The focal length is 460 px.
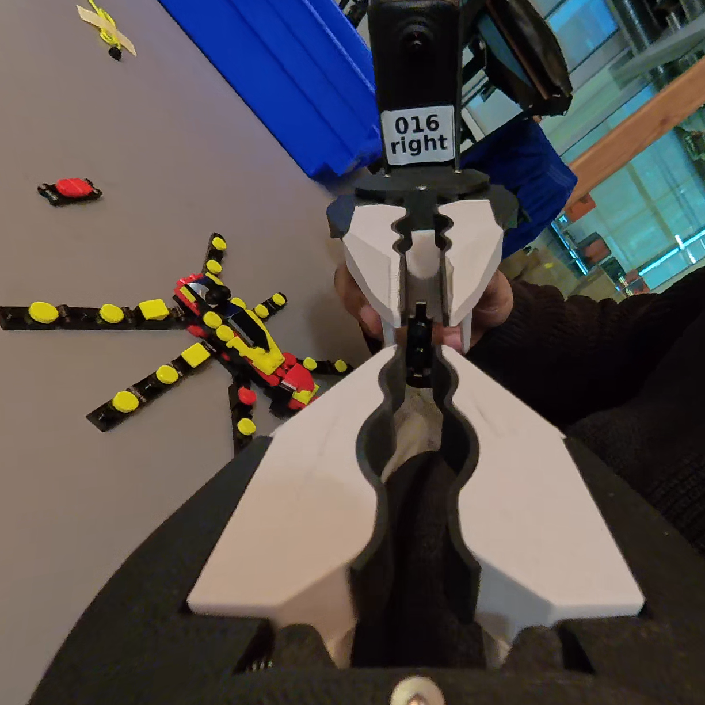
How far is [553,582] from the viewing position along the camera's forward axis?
61 millimetres

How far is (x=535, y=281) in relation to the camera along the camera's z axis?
174.58 inches

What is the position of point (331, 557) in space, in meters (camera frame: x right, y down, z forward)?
(-0.002, 0.031, 0.069)

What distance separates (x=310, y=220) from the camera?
43.7 centimetres

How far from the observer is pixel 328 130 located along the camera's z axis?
0.469 meters

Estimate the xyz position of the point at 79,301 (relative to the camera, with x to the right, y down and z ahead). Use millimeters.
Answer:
(-107, -19, 213)

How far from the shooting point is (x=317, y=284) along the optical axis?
0.377 m

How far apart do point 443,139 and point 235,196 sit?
0.164 metres

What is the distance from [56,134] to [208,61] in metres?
0.262

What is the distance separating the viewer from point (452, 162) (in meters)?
0.275

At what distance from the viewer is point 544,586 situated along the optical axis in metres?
0.060

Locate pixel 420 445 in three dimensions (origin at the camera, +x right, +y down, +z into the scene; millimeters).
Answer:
(54, 71, 336)

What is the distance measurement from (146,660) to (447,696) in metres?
0.038

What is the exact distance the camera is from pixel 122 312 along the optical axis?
0.708 ft

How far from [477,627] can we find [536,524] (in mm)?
142

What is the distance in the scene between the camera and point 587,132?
15.927 feet
